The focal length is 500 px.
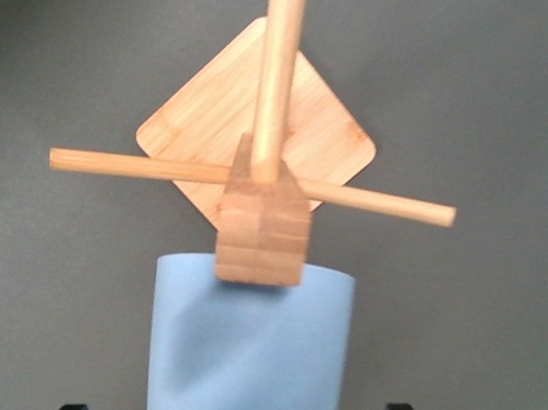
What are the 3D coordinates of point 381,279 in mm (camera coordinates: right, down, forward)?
(108, 76, 506)

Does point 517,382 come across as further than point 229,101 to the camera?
Yes

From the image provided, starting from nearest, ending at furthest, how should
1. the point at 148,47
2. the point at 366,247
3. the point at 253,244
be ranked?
the point at 253,244, the point at 148,47, the point at 366,247

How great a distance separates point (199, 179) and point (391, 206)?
0.093 metres

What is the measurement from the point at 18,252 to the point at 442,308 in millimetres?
431

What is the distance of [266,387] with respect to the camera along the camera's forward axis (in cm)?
15.8

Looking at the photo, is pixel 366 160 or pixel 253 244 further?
pixel 366 160

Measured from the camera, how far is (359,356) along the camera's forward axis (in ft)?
1.702

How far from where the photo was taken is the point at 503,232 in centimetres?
50.2

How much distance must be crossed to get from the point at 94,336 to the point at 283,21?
450mm

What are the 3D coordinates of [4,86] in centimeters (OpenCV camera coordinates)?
(-24.8, -10.9, 46.2)

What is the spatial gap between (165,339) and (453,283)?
1.333 feet

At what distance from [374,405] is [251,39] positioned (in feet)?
1.285

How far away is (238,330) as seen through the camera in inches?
6.19

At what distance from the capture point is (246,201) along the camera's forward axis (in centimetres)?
13.9

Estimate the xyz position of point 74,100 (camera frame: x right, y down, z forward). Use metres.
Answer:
(-0.184, -0.096, 0.466)

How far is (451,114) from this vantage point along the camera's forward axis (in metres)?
0.481

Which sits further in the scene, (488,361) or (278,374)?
(488,361)

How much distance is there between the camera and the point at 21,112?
18.36 inches

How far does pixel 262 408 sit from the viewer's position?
0.519 ft

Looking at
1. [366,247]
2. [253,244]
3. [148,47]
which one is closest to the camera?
[253,244]

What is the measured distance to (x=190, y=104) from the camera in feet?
1.522

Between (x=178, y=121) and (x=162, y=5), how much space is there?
101mm
